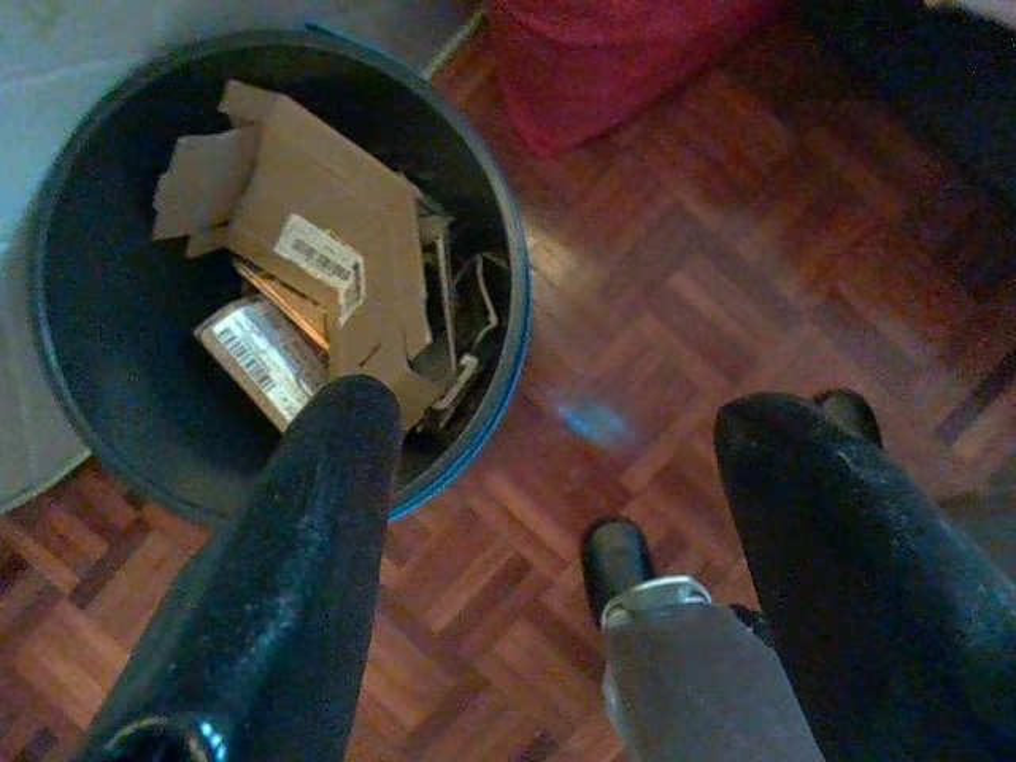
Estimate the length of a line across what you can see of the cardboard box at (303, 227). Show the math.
Real size ≈ 18.7 cm
Opposite edges: (189, 137), (427, 324)
Size in the image = √((427 - 189)² + (324 - 137)²) = 303 px
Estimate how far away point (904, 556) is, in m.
0.062
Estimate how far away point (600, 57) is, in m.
0.488
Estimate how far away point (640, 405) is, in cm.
64.9
